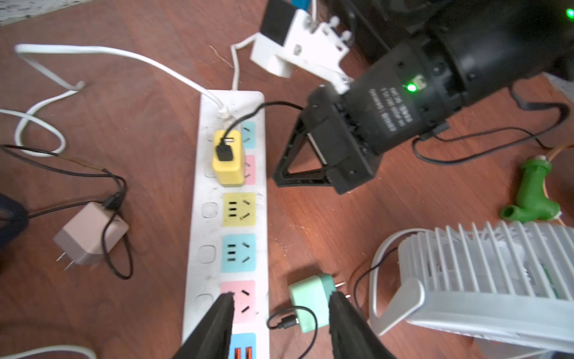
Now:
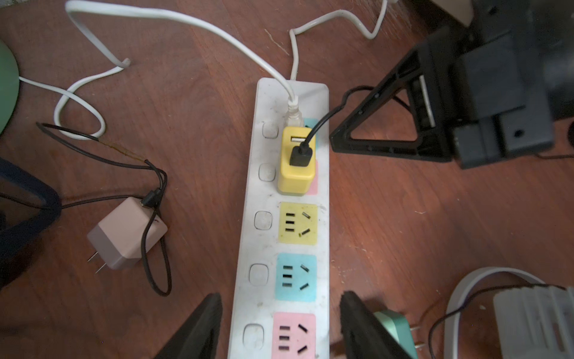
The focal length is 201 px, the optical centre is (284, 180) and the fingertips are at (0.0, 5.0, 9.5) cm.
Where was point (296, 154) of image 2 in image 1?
[219, 152]
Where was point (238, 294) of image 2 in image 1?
[190, 272]
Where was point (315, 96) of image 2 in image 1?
[252, 102]
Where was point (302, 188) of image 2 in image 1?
[236, 179]
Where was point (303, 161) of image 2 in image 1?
[228, 156]
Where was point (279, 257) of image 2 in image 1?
[223, 238]
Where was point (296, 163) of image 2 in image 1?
[223, 158]
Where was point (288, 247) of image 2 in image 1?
[232, 229]
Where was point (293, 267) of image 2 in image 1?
[236, 245]
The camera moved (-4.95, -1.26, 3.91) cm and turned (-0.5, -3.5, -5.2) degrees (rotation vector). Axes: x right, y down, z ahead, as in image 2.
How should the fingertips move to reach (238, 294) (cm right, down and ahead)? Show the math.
In image 1: (190, 272)
Lens distortion: small
With the camera's turn undone = (190, 272) rotated by (0.5, 3.5, 5.2) degrees = (197, 259)
Disparity in x = 197 − 238 = -41 px
Pixels from centre = 197 − 284 = -87 px
Depth = (focal length × move right − pixels from centre × move ahead) ÷ disparity = (201 × (-4.95) − (-87) × 3.91) ÷ (-41) = (-994.95 − (-340.17)) ÷ (-41) = -654.78 ÷ (-41) = 16.0 cm
Right of the camera ≈ -3.7 cm
Down from the camera ≈ 8.5 cm
Offset = (right, down, depth) − fingertips = (-3.7, 8.5, 16.0) − (0.0, 5.0, 9.5) = (-3.7, 3.5, 6.5) cm
Is that point where the fingertips would close? no
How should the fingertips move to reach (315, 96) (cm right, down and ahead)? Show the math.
In image 1: (252, 102)
Lens distortion: small
With the camera's turn undone = (252, 102) rotated by (0.5, 3.5, 5.2) degrees = (272, 98)
Disparity in x = 272 − 315 = -43 px
Pixels from centre = 272 − 284 = -12 px
Depth = (focal length × move right − pixels from centre × move ahead) ÷ disparity = (201 × (-4.95) − (-12) × 3.91) ÷ (-43) = (-994.95 − (-46.92)) ÷ (-43) = -948.03 ÷ (-43) = 22.0 cm
Right of the camera ≈ 3.4 cm
Down from the camera ≈ -8.6 cm
Offset = (right, down, depth) − fingertips = (3.4, -8.6, 22.0) − (0.0, 5.0, 9.5) = (3.4, -13.6, 12.5) cm
Is that point where the fingertips would close? no
